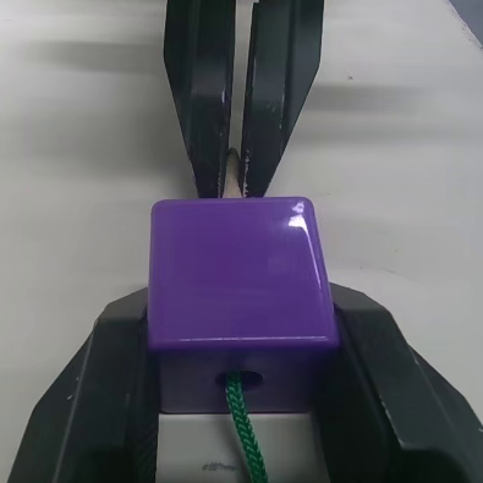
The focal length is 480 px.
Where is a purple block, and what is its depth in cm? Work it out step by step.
Position in the image: (240, 292)
Opposite edges: (148, 307), (331, 304)
Span in the image = √((331 - 148)² + (307 - 304)²) = 183 px
Physical span ≈ 2.9 cm
Distance from the camera = focal length · physical span / span in the image = 480 · 2.9 / 183 = 7.6 cm
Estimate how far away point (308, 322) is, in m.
0.073
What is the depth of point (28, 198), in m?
0.122
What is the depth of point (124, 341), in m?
0.073
